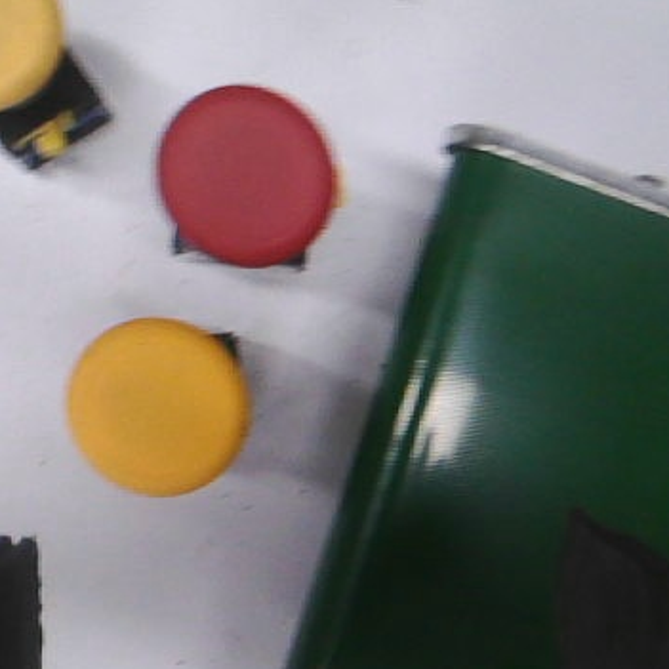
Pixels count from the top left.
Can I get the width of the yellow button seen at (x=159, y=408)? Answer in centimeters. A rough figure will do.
4

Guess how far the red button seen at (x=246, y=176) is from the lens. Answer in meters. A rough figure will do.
0.19

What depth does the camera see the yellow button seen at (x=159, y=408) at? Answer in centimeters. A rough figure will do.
19

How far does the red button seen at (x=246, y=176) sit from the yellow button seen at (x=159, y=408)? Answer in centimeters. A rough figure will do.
5

